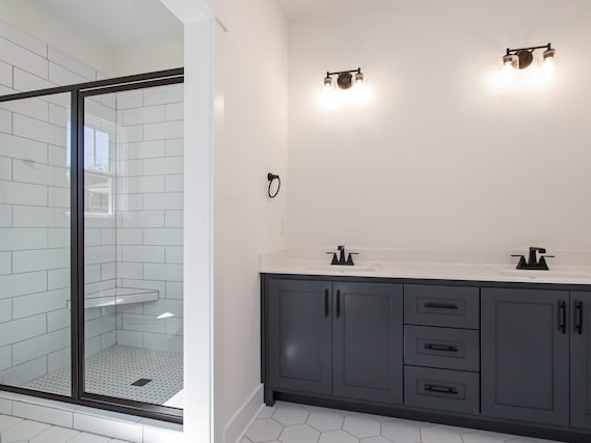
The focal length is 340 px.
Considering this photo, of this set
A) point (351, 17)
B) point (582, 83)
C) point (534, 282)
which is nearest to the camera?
point (534, 282)

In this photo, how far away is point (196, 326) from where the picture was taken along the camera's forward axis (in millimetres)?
1544

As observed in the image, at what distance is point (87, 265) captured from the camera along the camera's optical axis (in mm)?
2292

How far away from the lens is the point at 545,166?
2190mm

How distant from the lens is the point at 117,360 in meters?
2.46

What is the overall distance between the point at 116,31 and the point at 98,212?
1441 mm

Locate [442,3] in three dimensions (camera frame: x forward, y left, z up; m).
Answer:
(2.37, -1.03, 1.53)

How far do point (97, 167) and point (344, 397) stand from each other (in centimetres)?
231

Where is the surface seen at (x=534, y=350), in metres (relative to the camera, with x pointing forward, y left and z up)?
(1.72, -1.21, -0.65)

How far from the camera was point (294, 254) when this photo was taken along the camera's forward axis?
8.61ft

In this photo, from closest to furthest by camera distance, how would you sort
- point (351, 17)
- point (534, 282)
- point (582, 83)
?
point (534, 282) < point (582, 83) < point (351, 17)

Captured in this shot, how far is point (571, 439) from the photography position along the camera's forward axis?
173 cm

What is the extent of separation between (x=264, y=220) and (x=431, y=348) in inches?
48.4

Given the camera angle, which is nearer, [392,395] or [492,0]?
[392,395]

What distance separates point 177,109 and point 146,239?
3.41 feet

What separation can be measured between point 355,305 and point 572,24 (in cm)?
225

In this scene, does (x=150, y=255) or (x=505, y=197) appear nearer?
(x=505, y=197)

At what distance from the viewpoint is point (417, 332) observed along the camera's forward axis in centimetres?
188

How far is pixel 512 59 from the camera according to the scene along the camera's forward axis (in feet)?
7.07

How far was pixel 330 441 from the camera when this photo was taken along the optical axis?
5.64 feet

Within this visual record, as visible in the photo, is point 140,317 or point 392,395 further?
point 140,317

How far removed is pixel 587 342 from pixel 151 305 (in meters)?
2.75

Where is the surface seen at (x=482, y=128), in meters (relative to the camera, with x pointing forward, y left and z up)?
(2.29, -1.26, 0.63)
